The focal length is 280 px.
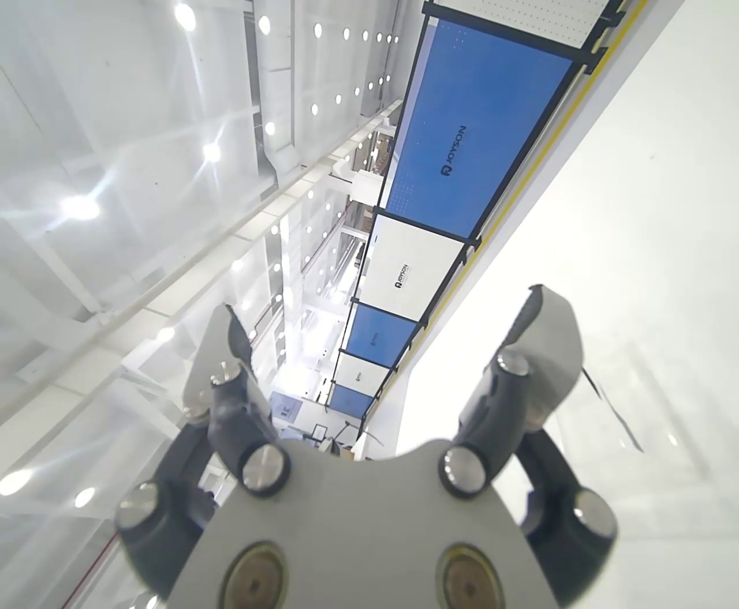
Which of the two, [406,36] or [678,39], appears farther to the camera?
[406,36]

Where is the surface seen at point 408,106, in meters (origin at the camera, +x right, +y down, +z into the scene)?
(0.259, -1.406, 1.955)

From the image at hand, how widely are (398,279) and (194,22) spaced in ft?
22.401

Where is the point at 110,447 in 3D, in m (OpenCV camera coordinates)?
(-5.496, 3.198, 5.300)

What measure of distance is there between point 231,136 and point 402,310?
659.0 centimetres

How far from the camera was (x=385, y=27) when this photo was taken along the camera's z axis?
848.1 cm

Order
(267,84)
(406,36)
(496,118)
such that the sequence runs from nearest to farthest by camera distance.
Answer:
(496,118) → (267,84) → (406,36)

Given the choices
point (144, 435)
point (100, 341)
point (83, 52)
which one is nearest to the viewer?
point (83, 52)

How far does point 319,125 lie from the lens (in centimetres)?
878.3

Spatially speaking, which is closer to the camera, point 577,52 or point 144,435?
point 577,52

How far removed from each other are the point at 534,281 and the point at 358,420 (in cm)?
523.3

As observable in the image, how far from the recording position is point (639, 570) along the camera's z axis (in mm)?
154

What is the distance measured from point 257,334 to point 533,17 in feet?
28.460

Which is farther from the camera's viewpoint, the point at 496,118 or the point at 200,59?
the point at 200,59

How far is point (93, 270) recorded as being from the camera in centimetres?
474.5

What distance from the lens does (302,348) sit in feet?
28.241

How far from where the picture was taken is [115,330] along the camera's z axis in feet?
16.256

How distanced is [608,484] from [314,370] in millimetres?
8391

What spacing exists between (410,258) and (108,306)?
20.409ft

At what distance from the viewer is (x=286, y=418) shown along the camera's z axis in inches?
198.41

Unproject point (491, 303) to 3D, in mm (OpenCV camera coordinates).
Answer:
(209, 18, 467)

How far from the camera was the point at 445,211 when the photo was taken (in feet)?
7.877

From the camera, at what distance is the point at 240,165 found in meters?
6.957
